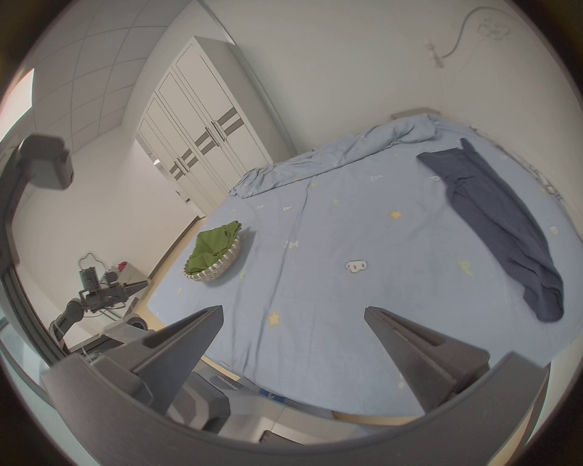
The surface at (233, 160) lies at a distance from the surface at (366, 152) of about 134.3 cm.
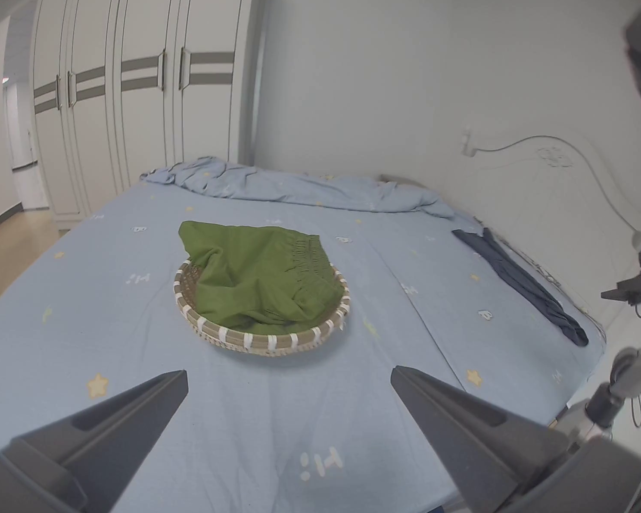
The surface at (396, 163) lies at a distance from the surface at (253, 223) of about 178.7 cm.
